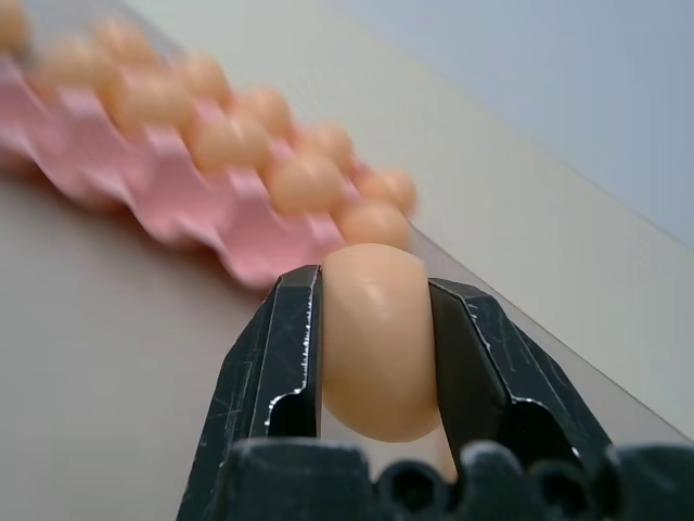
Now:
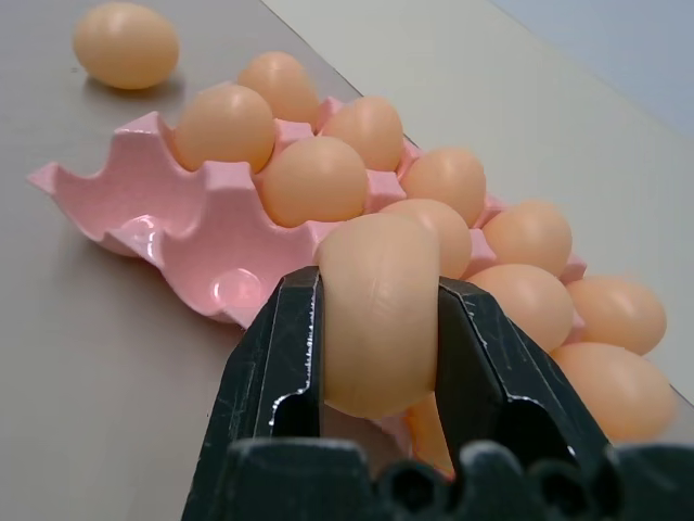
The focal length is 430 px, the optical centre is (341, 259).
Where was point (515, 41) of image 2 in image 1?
[336, 41]
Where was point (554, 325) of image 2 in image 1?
[308, 187]
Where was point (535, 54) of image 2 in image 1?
[352, 51]
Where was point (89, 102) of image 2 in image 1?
out of view
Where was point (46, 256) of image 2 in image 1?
out of view
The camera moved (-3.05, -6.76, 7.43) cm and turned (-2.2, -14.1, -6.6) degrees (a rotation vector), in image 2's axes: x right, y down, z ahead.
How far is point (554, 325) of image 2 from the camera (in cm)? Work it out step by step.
In image 1: (308, 187)
Lens distortion: small
With the camera's turn undone = (308, 187) rotated by (2.2, 14.1, 6.6) degrees = (424, 172)
Shift in y = 172 - 325 = -153 px
Pixels from centre = 172 - 259 = -87 px
Depth = (focal length * move down - pixels from centre * move ahead) / shift = (430 * (-6.76) - (-87) * 7.43) / (-153) = (-2906.8 - (-646.41)) / (-153) = -2260.39 / (-153) = 14.8 cm
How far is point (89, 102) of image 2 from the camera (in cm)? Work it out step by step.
In image 1: out of view, so can't triangulate
Depth ~ 21.2 cm
